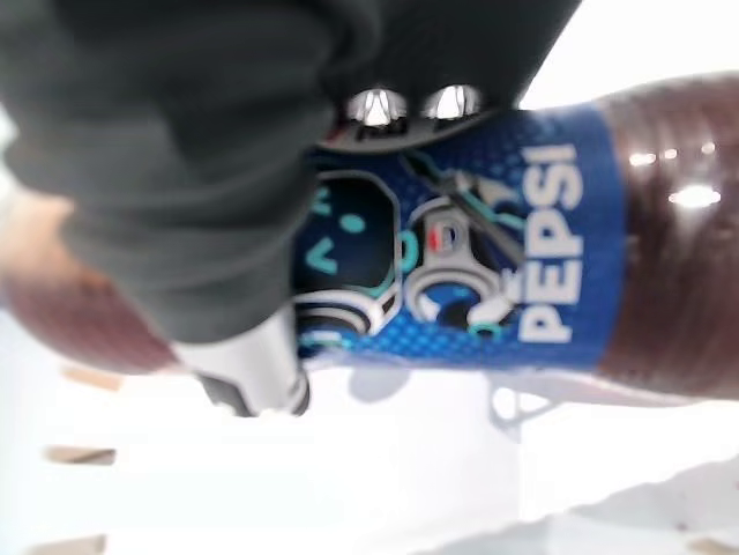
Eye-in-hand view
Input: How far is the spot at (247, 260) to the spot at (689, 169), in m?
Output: It comes to 0.075m.
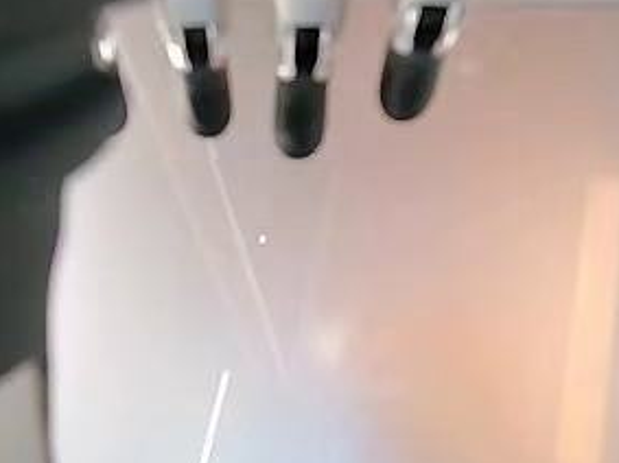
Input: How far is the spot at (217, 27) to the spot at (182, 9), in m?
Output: It comes to 0.012m.
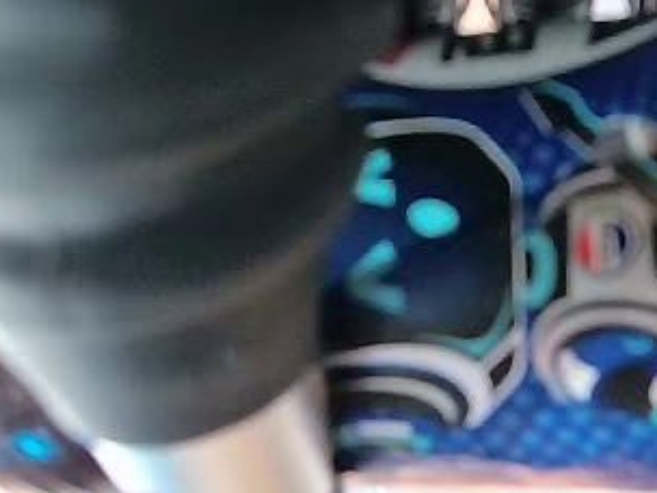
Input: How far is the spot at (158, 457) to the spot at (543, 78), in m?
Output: It comes to 0.057m.
